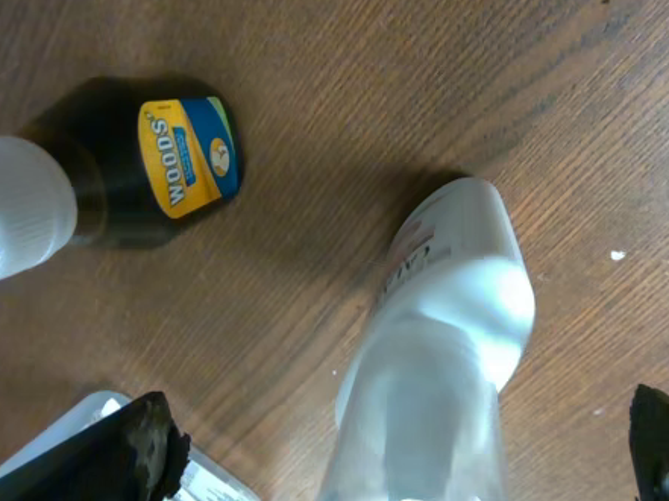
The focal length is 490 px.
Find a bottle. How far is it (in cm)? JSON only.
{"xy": [431, 365], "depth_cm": 9.6}
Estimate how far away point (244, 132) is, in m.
0.20
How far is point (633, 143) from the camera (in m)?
0.18
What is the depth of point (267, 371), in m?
0.23
